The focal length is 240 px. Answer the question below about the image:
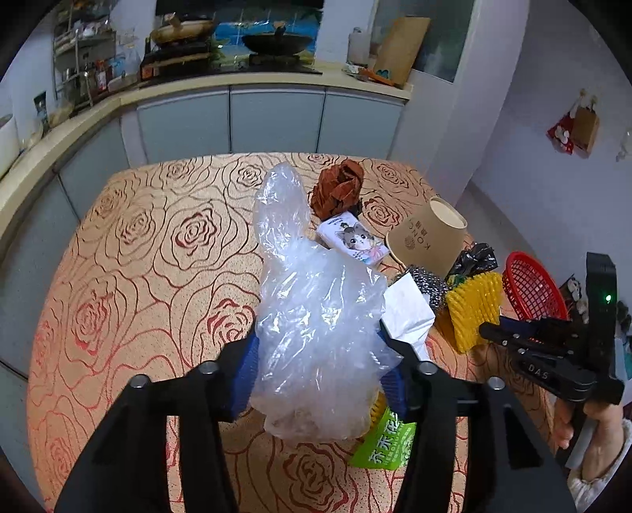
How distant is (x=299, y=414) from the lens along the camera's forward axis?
0.10 meters

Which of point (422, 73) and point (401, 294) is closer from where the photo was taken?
point (401, 294)

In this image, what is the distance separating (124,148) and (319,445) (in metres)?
1.08

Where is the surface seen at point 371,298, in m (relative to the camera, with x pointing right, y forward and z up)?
(0.029, 0.123, -0.019)

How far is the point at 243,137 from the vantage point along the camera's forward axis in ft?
2.72

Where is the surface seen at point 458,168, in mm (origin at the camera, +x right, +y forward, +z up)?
(635, 892, 419)

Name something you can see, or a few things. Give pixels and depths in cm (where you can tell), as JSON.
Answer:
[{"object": "rose-patterned tablecloth", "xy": [157, 257], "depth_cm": 24.3}, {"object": "crumpled clear plastic bag", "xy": [312, 315]}]

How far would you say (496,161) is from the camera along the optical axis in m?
1.62

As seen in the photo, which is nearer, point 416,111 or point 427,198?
point 427,198

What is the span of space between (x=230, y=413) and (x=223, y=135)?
960 millimetres

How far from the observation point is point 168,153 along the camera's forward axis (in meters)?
0.76

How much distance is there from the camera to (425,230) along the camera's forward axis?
0.24 meters

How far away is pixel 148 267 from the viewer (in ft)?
0.76

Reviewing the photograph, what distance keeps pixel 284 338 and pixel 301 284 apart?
29 mm

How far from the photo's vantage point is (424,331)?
0.545 feet

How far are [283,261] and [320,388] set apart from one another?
0.226 feet

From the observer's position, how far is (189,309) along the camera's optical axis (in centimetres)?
21.1

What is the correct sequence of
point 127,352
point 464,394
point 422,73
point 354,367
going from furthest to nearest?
point 422,73 → point 127,352 → point 354,367 → point 464,394
